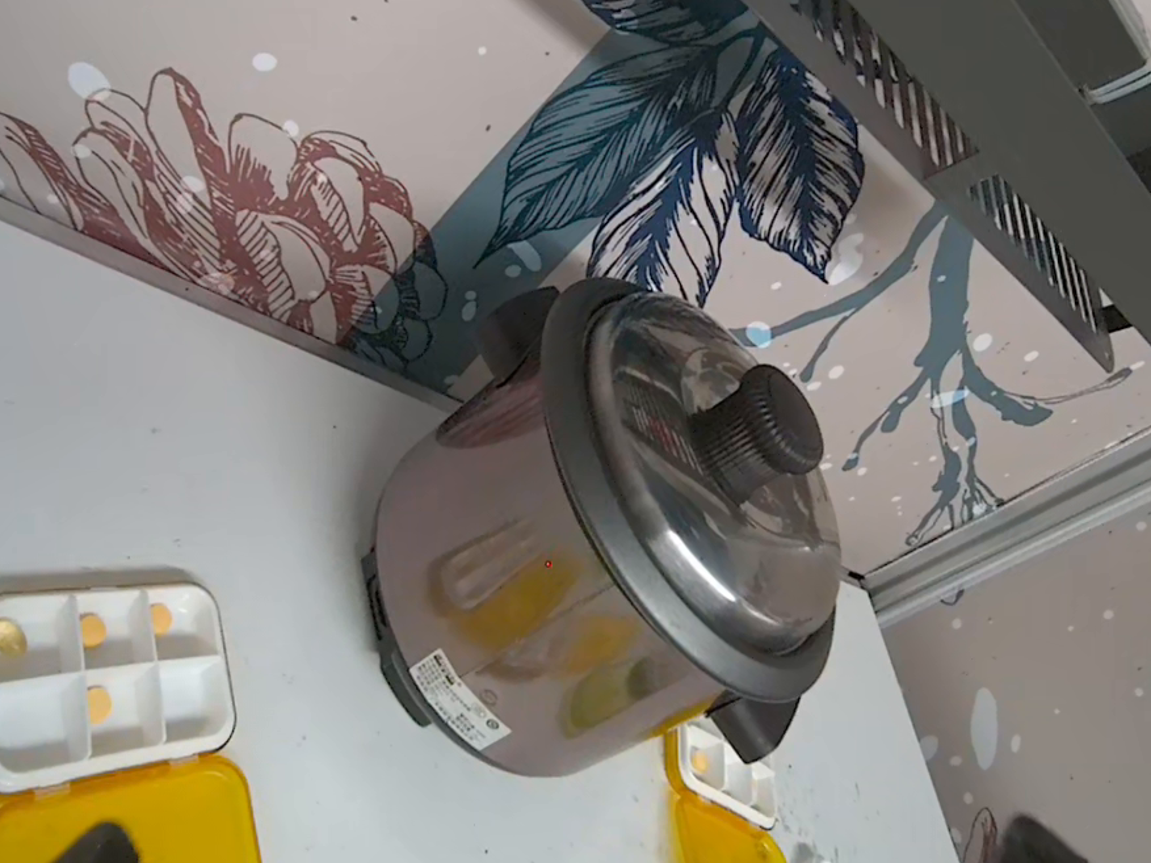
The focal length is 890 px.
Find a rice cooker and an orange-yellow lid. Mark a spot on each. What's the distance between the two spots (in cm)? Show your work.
Rice cooker: pixel (603, 568), depth ≈ 34.8 cm
Orange-yellow lid: pixel (183, 815), depth ≈ 34.8 cm
Offset across the image ≈ 18.9 cm
Depth offset = 34.8 − 34.8 = 0.0 cm
Total distance = √(offset across the image² + depth offset²) = √(18.9² + 0.0²) = 18.9 cm
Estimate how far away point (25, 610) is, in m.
0.334
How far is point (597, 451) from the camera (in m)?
0.353
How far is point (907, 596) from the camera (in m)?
0.923
